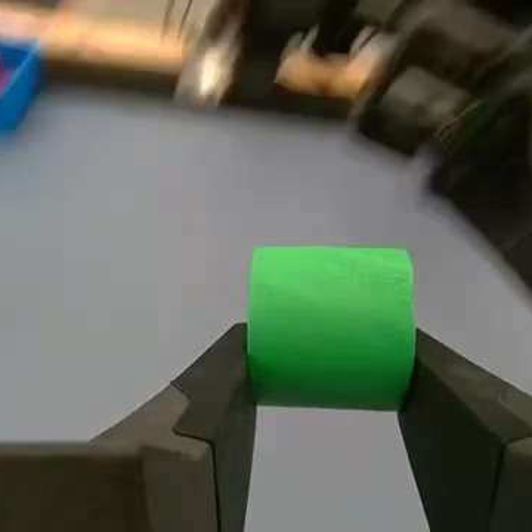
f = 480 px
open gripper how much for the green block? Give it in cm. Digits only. 3.0
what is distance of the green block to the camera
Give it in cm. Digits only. 8.7
